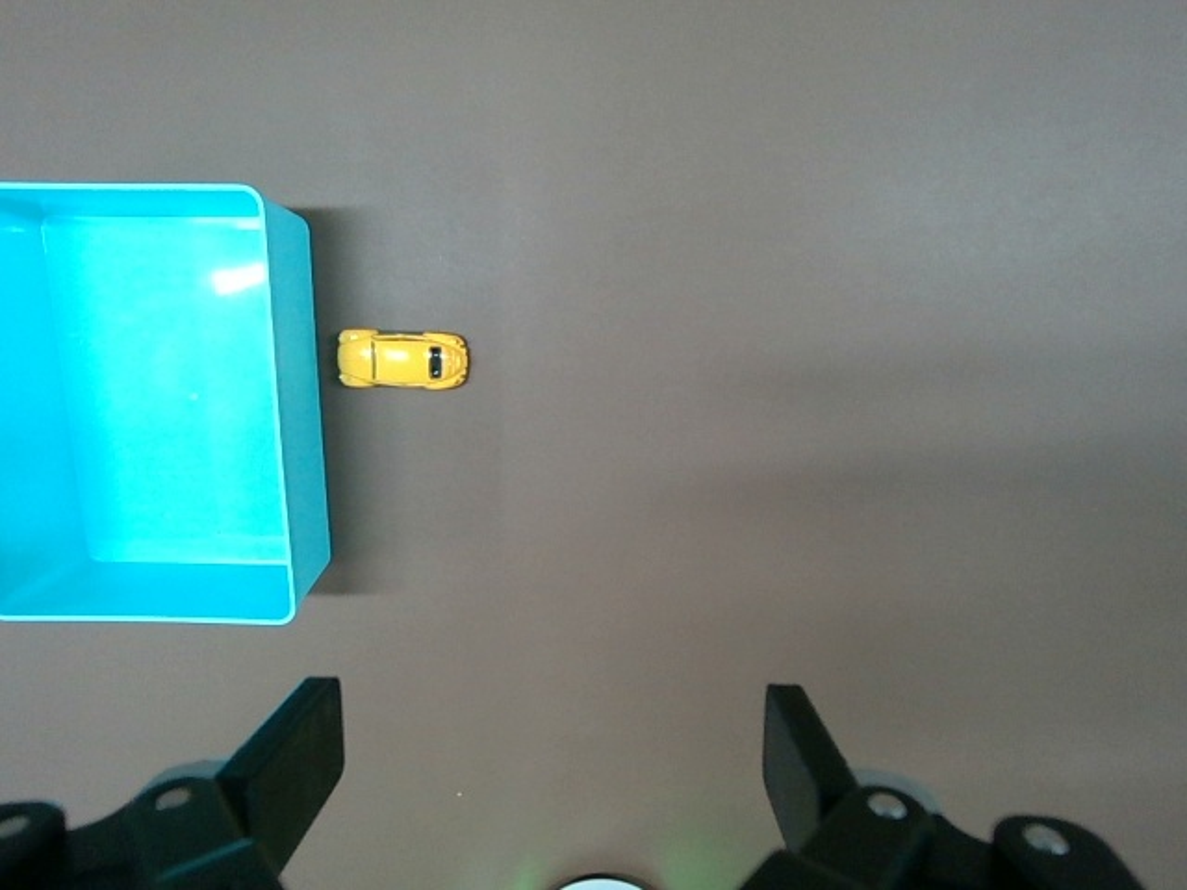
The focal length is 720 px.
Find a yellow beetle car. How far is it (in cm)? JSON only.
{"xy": [431, 360], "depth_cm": 57.7}
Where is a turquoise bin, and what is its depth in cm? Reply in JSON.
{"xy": [162, 464], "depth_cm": 62.4}
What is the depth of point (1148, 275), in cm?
58.6
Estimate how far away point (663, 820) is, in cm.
69.2
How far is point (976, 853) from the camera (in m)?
0.10
